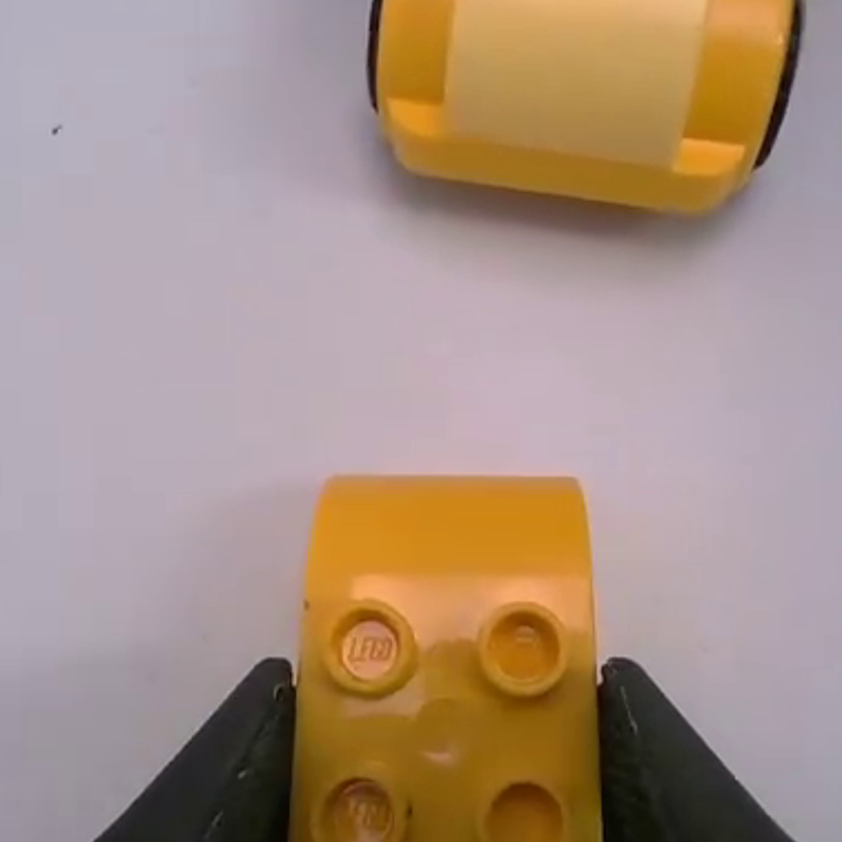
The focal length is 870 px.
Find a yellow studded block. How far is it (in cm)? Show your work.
Pixel: (446, 693)
Endpoints: (297, 700), (595, 700)
Apparent span = 595 - 297 = 298 px
True span ≈ 3.1 cm
Distance from the camera = focal length * true span / apparent span = 870 * 3.1 / 298 = 9.1 cm
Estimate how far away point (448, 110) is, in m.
0.120
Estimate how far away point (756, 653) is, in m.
0.113
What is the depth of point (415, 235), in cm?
14.1
